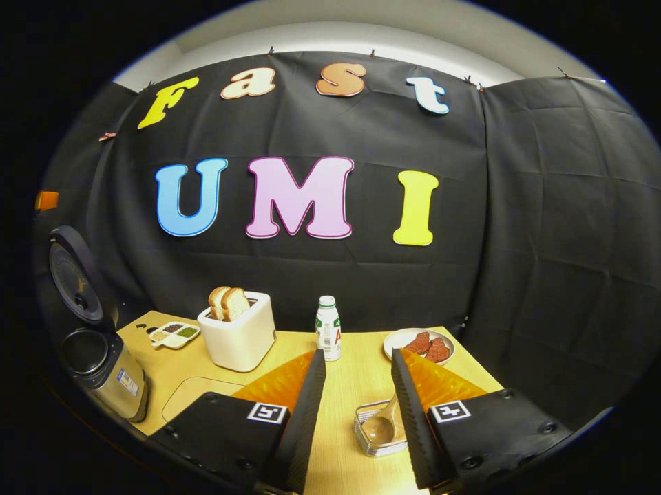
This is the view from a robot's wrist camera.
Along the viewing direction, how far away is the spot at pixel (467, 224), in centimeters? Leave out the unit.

80.7

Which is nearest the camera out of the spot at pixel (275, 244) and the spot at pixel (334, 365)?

spot at pixel (334, 365)

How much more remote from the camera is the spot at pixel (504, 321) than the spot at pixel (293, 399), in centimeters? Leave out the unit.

59.2

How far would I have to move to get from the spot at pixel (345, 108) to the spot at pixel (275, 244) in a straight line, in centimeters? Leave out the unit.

65.3

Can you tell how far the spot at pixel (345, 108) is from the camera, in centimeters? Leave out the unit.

71.8

